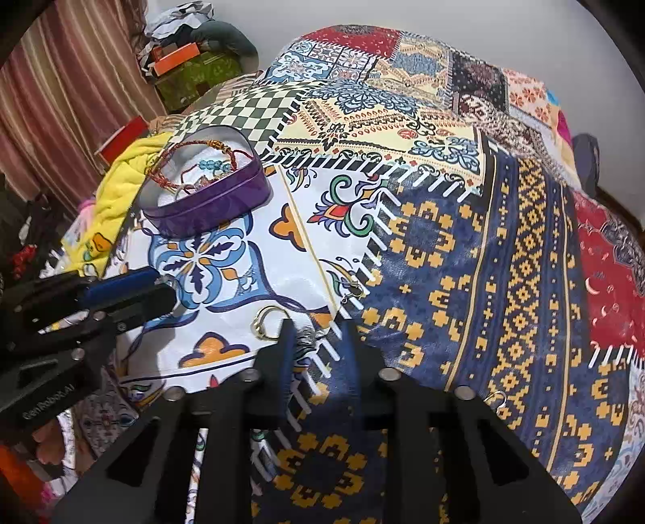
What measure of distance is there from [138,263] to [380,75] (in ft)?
1.738

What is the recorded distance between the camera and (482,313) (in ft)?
0.373

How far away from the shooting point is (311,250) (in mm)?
147

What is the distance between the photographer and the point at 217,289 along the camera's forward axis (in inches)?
5.47

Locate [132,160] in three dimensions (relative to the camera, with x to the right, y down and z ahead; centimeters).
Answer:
(-37.3, -21.8, 37.4)

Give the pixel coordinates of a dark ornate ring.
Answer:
(305, 337)

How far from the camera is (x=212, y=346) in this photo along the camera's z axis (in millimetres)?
123

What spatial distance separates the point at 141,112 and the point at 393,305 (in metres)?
1.926

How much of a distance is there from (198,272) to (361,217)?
0.108m

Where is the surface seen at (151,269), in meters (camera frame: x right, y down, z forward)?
(-0.102, 0.002, 0.132)

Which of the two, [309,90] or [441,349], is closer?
[441,349]

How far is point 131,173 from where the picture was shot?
0.368m

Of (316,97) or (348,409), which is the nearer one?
(348,409)

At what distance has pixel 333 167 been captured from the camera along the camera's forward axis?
0.167 metres

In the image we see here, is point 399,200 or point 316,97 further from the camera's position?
point 316,97

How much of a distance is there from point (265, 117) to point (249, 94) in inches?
2.44

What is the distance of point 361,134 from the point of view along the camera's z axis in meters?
0.164

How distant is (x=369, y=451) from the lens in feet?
0.294

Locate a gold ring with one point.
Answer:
(266, 321)
